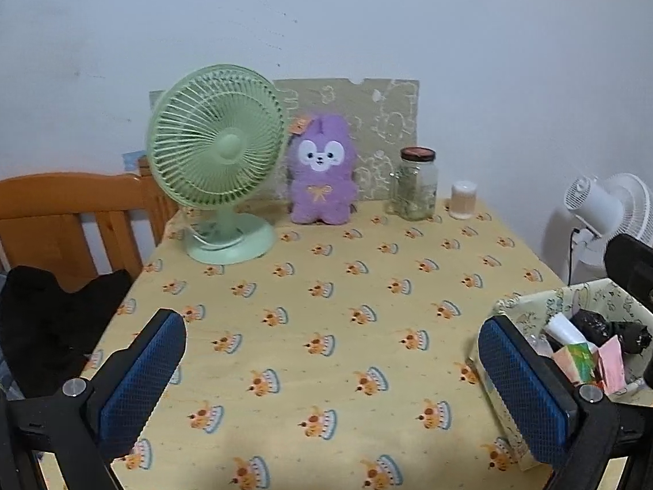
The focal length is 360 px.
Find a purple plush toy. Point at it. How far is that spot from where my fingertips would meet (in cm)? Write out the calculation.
Where the fingertips would meet: pixel (329, 304), depth ≈ 13.1 cm
Purple plush toy: pixel (321, 155), depth ≈ 68.9 cm
Ahead = object depth − fingertip depth = 68.9 − 13.1 = 55.8 cm
Right of the fingertips ≈ -1.7 cm
Down from the fingertips ≈ -14.4 cm
Straight-line distance = √(ahead² + right² + down²) = √(55.8² + (-1.7)² + (-14.4)²) = 57.7 cm
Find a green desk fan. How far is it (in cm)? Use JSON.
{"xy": [216, 132], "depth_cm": 45.8}
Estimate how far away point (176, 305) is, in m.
0.472
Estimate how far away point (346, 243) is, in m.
0.645
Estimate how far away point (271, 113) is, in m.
0.507
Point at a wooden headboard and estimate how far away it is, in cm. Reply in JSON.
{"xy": [33, 212], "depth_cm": 72.1}
